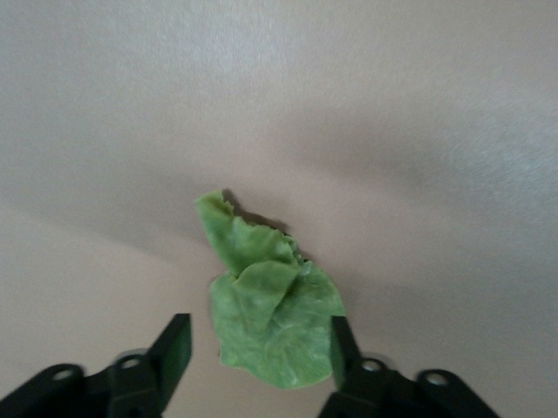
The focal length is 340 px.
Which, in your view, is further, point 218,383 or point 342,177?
point 218,383

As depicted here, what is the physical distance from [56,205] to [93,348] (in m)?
0.12

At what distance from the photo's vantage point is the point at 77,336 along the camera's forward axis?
25.9 centimetres

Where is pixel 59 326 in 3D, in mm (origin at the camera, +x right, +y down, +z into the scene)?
(-171, 88, 258)

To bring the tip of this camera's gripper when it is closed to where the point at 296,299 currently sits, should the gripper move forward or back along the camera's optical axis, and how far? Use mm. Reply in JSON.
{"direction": "forward", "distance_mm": 44}

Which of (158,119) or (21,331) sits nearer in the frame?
(158,119)

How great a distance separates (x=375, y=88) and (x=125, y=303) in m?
0.22

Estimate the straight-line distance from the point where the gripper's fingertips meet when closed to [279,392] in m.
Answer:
0.11

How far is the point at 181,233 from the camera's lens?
0.21 metres

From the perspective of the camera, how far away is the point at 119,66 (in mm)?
186

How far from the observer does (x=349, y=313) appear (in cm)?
21.8

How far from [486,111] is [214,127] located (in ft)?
0.47

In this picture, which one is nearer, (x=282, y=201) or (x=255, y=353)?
(x=282, y=201)

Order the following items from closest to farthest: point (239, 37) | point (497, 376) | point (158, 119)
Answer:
point (239, 37) < point (158, 119) < point (497, 376)

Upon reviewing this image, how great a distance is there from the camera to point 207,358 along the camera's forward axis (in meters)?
0.25

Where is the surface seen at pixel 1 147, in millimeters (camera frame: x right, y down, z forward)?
(-179, -42, 214)

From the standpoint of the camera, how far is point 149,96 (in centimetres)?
19.0

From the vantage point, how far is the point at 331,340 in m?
0.15

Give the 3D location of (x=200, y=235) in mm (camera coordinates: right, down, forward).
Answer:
(-51, 14, 214)

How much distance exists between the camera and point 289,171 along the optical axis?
0.630 ft

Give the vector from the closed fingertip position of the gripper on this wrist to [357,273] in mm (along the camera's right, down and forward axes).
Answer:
(57, -25, 43)

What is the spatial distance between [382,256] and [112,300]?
0.625 ft

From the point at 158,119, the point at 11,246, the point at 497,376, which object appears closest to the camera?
the point at 158,119

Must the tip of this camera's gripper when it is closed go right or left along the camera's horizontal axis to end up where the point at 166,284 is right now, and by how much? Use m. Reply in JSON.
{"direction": "left", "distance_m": 0.068}

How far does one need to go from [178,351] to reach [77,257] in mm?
141

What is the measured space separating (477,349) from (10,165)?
32.2 cm

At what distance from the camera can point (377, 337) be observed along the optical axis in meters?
0.22
